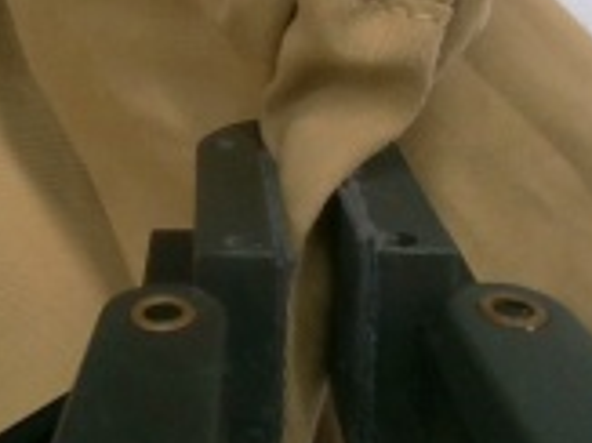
- I want to know how far the spot at pixel (477, 147) is from the camera. Give it in cm. Answer in JSON.
- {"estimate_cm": 14.1}
- I want to know how far the spot at pixel (419, 143) is from the camera. Give it in cm. Answer in JSON.
- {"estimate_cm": 14.8}
- I want to know how far the spot at pixel (426, 259) is from the camera. Give it in cm. Answer in JSON.
- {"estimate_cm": 7.8}
- I want to know how far the spot at pixel (187, 354) is from the camera. Give it in cm. Answer in JSON.
- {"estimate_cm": 6.5}
- I want to know how far the spot at pixel (328, 85) is from the camera. Give it in cm. Answer in JSON.
- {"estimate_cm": 9.3}
- I want to know how far the spot at pixel (481, 441) is from the camera. Give it in cm. Answer in JSON.
- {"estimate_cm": 6.4}
- Camera distance of the spot at pixel (379, 154) (cm)? Answer in JSON.
- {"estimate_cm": 9.7}
